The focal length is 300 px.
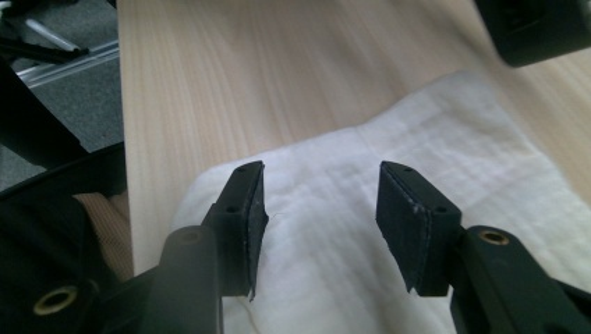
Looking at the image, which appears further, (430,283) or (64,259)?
(64,259)

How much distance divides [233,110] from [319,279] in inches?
3.79

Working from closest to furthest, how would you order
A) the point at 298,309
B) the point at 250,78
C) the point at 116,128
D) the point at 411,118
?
1. the point at 298,309
2. the point at 411,118
3. the point at 250,78
4. the point at 116,128

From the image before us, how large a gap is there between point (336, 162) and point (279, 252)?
4.9 centimetres

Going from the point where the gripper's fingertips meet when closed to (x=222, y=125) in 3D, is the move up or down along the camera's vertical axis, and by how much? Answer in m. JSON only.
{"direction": "up", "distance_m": 0.028}

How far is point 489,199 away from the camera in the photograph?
12.8cm

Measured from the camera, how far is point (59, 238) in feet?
0.708

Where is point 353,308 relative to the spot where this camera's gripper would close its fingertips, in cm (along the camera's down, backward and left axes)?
(4.9, -0.6, -1.4)

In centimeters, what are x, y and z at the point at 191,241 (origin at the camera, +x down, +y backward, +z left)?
(1.7, -6.7, 2.3)

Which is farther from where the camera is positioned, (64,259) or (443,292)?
(64,259)

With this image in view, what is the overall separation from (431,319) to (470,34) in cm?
14.7

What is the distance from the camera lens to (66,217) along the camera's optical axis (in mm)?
232

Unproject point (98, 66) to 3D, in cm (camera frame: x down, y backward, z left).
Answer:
(-38.2, -113.9, 74.5)

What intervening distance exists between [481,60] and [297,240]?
0.132 metres

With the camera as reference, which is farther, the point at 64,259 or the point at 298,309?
the point at 64,259

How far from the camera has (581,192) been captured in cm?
12.4

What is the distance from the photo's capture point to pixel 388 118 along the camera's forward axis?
0.490ft

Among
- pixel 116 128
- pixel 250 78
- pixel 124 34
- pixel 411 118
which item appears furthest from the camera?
pixel 116 128

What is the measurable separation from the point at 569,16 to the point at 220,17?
17.5cm

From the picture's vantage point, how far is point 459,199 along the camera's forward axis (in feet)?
0.424

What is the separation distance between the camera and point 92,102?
107.3 cm

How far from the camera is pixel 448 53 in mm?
161

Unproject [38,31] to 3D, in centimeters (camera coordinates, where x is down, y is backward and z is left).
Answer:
(-54.1, -120.3, 102.5)

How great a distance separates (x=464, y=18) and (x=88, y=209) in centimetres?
29.3

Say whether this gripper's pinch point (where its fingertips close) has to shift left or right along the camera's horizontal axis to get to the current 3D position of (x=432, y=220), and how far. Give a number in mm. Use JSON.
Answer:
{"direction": "right", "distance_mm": 22}

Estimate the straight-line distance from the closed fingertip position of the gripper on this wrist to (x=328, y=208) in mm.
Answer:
27

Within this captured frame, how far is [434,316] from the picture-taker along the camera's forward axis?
11.4 centimetres
